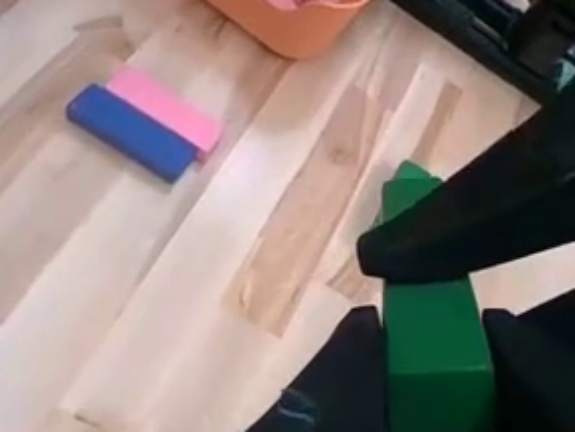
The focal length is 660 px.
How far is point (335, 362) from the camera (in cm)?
8.4
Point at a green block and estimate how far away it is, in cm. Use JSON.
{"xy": [438, 353], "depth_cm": 8.9}
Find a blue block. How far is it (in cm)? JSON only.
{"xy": [102, 112], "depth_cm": 39.7}
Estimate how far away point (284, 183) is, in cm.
44.9
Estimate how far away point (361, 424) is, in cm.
6.8
